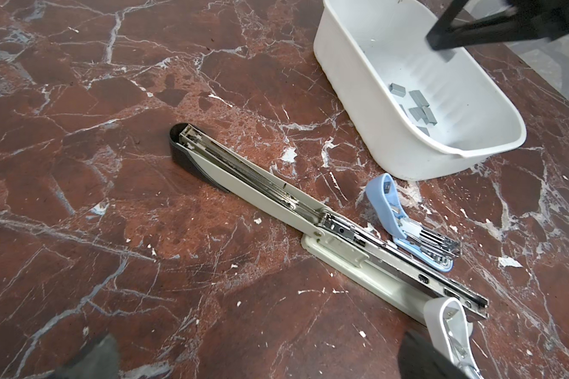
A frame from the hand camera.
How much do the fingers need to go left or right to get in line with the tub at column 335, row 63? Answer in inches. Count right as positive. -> 3.7
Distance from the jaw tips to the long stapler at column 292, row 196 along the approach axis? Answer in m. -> 0.146
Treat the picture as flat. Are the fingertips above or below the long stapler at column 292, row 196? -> below
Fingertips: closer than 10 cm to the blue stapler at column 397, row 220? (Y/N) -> N
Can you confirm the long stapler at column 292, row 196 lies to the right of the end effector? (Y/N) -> Y
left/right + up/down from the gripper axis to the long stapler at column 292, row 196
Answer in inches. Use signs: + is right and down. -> (1.2, 1.0)
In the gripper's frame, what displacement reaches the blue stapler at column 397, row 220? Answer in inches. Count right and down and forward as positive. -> (5.0, 2.1, 6.0)
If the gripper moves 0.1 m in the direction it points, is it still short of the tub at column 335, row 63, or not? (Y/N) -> Y
